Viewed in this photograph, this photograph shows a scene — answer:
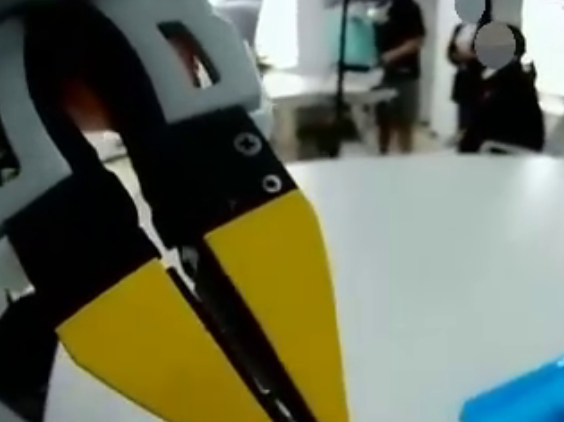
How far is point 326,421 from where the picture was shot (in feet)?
0.203

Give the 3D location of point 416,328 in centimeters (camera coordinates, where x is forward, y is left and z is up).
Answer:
(28.9, -11.1, -9.5)

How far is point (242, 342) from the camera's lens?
70 mm

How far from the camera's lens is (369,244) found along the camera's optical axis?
0.422m

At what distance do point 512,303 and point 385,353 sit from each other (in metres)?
0.150

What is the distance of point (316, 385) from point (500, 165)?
81.5cm

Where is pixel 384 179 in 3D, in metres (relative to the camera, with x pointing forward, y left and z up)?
(0.624, -0.168, 0.056)

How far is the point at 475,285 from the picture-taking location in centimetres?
33.8

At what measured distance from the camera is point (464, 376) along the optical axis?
0.235 meters

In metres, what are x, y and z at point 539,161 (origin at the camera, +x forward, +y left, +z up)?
(0.782, -0.618, 0.158)

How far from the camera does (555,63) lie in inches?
139.11

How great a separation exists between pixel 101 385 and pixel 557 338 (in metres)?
0.391

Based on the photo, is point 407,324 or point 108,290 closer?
point 108,290

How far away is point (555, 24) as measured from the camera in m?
3.343

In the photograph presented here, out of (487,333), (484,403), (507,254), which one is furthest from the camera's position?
(507,254)

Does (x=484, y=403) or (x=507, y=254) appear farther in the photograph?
(x=507, y=254)

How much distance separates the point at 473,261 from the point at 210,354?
1.272 ft

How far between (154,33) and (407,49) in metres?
2.301

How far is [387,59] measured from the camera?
6.756ft

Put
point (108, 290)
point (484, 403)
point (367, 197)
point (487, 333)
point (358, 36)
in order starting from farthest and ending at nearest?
point (358, 36) > point (367, 197) > point (487, 333) > point (484, 403) > point (108, 290)

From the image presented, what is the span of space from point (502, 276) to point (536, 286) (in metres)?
0.040

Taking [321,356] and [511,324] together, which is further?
[511,324]

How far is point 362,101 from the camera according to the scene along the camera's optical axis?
2.048 meters
